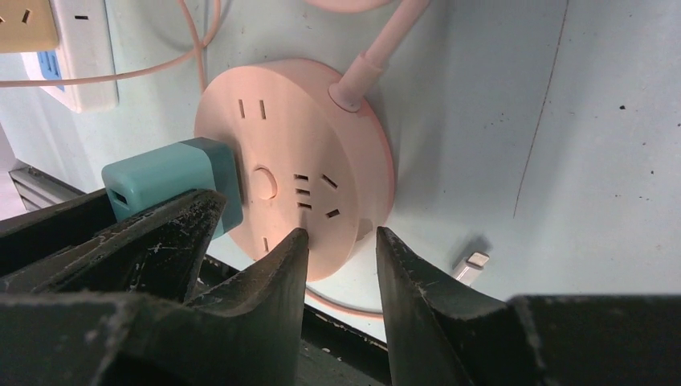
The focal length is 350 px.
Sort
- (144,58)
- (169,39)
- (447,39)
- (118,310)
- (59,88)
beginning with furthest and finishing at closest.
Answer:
(59,88) > (144,58) > (169,39) > (447,39) > (118,310)

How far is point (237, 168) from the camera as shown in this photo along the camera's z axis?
0.525 feet

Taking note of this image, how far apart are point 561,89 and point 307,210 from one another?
0.098 meters

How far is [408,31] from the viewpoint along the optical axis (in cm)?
11.9

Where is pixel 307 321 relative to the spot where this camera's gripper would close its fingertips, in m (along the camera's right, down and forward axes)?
(-0.024, 0.068, 0.082)

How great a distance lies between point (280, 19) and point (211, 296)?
12.5 centimetres

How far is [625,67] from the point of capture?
9.3 cm

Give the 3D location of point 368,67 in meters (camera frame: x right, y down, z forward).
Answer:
(0.009, -0.045, 0.123)

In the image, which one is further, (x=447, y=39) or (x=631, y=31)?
(x=447, y=39)

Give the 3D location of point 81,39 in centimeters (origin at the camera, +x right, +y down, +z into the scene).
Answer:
(-17.3, -10.2, 22.5)

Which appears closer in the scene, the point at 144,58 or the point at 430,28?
the point at 430,28

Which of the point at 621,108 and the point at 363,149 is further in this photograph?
the point at 363,149

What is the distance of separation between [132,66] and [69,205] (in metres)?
0.146

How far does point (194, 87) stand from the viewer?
0.204 m

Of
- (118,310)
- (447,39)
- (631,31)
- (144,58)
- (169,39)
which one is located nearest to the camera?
(118,310)

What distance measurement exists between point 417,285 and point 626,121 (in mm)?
77

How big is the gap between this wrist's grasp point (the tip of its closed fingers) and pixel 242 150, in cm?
5.8

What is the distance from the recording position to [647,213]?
0.334 feet

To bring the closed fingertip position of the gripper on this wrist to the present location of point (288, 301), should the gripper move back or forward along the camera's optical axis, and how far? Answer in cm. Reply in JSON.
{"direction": "back", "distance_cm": 5.9}

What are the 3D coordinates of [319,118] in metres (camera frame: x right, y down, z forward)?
(-0.009, -0.027, 0.123)

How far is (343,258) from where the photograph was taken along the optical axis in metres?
0.141

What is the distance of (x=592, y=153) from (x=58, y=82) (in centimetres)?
29.2

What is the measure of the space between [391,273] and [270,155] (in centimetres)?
7.5

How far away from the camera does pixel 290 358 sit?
9.2cm

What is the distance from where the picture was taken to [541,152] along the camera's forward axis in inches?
4.41

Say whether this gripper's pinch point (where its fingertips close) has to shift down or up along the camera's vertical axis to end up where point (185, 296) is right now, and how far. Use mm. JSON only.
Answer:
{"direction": "down", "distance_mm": 23}

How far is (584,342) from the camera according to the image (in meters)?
0.032
